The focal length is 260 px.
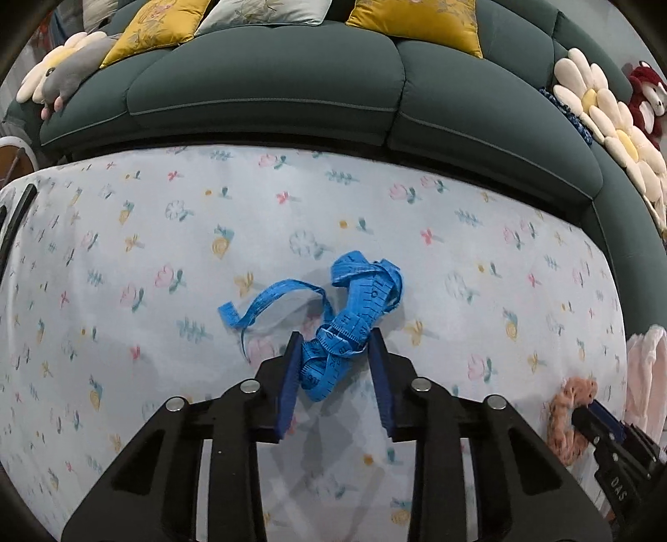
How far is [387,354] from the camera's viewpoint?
0.321ft

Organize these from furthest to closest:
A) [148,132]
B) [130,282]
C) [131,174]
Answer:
1. [148,132]
2. [131,174]
3. [130,282]

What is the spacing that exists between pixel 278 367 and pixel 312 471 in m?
0.065

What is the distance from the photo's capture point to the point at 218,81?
401 millimetres

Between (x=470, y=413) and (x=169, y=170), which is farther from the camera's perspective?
(x=169, y=170)

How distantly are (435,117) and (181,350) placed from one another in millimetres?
560

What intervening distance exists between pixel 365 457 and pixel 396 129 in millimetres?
578

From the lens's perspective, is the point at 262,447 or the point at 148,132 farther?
the point at 148,132

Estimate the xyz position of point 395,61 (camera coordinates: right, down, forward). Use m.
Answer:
(0.137, -0.472, 0.425)

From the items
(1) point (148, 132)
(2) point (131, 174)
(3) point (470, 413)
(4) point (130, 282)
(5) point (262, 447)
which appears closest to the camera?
(3) point (470, 413)

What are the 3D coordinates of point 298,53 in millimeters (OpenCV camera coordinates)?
(-77, -462, 396)

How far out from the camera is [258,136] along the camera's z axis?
0.543 metres

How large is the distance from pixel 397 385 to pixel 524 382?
0.384ft

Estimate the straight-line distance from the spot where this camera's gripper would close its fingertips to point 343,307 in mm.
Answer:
17

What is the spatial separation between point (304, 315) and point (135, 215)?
0.149 meters

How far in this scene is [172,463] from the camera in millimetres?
42

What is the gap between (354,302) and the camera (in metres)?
0.117

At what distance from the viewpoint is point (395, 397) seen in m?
0.075

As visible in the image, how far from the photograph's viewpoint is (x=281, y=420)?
0.069m

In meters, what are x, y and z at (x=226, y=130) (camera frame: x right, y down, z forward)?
(-0.256, -0.333, 0.506)

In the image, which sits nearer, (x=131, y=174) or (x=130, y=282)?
(x=130, y=282)

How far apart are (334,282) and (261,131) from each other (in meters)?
0.542

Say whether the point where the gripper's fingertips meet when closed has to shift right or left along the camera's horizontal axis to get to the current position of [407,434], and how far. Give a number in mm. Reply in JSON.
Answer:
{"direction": "right", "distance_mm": 23}

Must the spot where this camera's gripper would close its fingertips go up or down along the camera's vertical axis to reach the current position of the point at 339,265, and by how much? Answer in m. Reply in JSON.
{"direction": "up", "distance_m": 0.037}

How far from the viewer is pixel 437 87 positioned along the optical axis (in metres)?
0.401

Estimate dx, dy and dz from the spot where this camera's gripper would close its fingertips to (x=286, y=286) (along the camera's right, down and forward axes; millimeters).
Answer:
(-24, -27, -2)

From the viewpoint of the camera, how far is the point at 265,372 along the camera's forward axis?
0.089 meters
